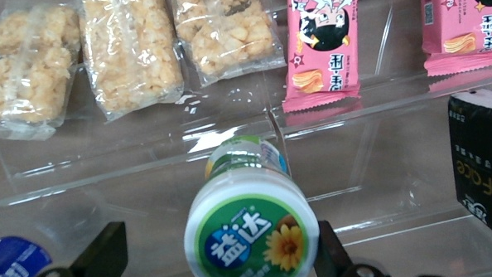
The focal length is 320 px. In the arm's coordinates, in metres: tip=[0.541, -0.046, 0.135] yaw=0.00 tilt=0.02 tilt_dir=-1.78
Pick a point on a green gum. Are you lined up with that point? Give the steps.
Green gum: pixel (252, 232)
Going straight down, the gripper lands at: (222, 224)
Gap right in the picture ≈ 0.014 m
Gap up in the picture ≈ 0.011 m (as if seen from straight overhead; perspective puts the point's pixel below the landing spot)
Picture right, in the arm's axes = (cos(yaw), sin(yaw)) = (cos(0.00), sin(0.00)) = (1.000, 0.000)
Picture up, in the arm's axes = (-sin(yaw), cos(yaw)) = (0.000, 1.000)
Move = gap right × picture right + gap up × picture up = 0.014 × (1.000, 0.000) + 0.011 × (0.000, 1.000) = (0.014, 0.011) m
Target = tip + move = (0.541, -0.046) + (0.014, 0.011) = (0.555, -0.035) m
Length of the move = √(0.014² + 0.011²) = 0.018 m
Lined up (within 0.02 m)? 0.018 < 0.02, so yes
